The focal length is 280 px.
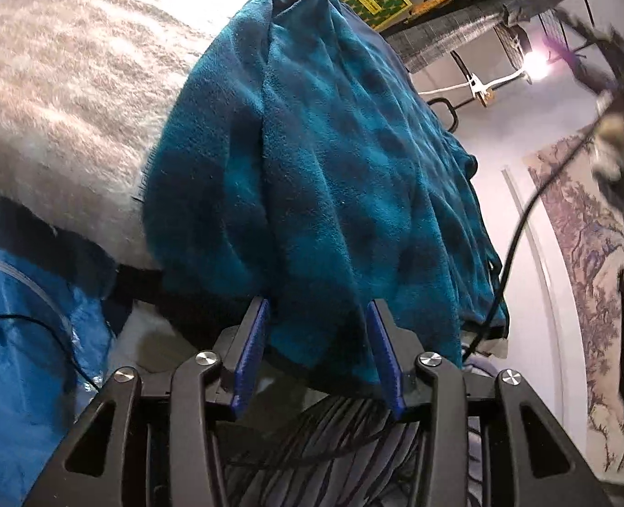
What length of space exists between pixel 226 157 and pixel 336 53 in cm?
23.8

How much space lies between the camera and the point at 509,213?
1205mm

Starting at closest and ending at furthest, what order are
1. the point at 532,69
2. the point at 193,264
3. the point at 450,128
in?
the point at 193,264 → the point at 532,69 → the point at 450,128

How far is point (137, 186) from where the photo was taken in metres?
0.097

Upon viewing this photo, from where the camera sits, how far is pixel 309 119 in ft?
0.560

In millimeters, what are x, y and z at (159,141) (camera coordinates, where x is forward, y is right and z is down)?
(104, -67, -48)

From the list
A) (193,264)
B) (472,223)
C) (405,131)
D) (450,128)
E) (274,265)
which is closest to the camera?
(193,264)

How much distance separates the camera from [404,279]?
17.6 cm

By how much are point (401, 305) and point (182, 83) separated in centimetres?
18.5

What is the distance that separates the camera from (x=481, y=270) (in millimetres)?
372

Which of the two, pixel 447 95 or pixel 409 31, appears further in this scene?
pixel 447 95

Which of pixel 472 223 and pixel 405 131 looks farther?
pixel 472 223

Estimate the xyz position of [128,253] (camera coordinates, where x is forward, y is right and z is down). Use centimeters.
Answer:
(9.9, -7.6, 0.1)

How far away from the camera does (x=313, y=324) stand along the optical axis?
0.130 metres

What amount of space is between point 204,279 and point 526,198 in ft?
5.157

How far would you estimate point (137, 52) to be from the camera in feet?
0.353

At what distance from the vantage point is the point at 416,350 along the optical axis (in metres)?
0.086

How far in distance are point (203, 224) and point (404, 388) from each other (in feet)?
0.310

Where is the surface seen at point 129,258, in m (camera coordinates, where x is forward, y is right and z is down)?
(0.100, -0.076, 0.003)

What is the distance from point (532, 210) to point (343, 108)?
4.604 ft

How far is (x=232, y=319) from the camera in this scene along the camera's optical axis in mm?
115

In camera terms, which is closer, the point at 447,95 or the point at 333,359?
the point at 333,359
